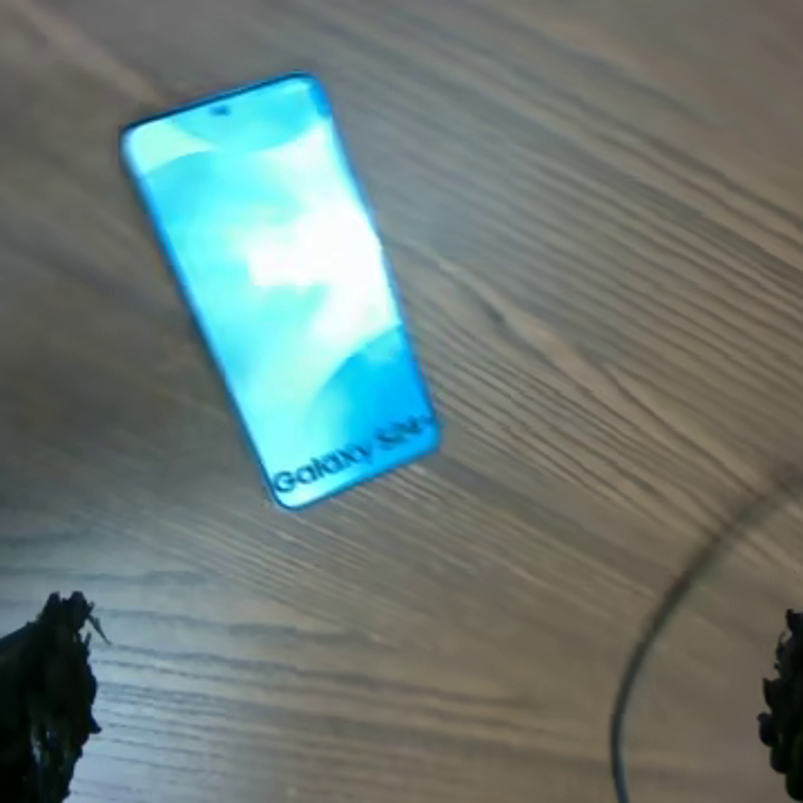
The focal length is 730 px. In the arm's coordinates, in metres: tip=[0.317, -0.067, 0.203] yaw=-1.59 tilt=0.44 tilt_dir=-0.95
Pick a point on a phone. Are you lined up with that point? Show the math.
Phone: pixel (239, 166)
Spot straight below the gripper: (255, 389)
Gap right in the image ≈ -0.003 m
Gap up in the image ≈ 0.083 m
Image right, in the arm's axes = (cos(yaw), sin(yaw)) = (cos(-1.59), sin(-1.59)) = (-0.019, -1.000)
Image up, in the arm's axes = (-sin(yaw), cos(yaw)) = (1.000, -0.019)
Move = gap right * image right + gap up * image up = -0.003 * (-0.019, -1.000) + 0.083 * (1.000, -0.019) = (0.083, 0.001) m
Target = tip + move = (0.317, -0.067) + (0.083, 0.001) = (0.400, -0.066) m
Length of the move = sqrt(0.083^2 + 0.001^2) = 0.083 m
Lined up (within 0.02 m)? 0.083 >= 0.02, so no
